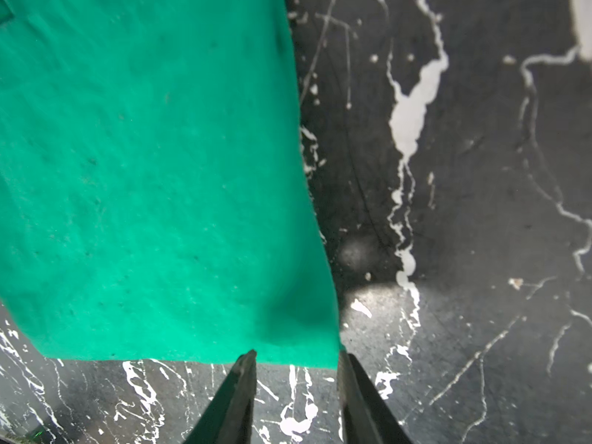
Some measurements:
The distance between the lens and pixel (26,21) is 99 mm.
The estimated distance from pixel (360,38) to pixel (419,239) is 71 mm.
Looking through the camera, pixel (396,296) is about 111 mm away.
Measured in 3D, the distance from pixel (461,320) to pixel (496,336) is 15 mm.
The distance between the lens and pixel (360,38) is 82 mm.
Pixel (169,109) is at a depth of 98 mm.
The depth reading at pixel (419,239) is 99 mm.
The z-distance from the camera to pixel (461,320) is 106 mm.
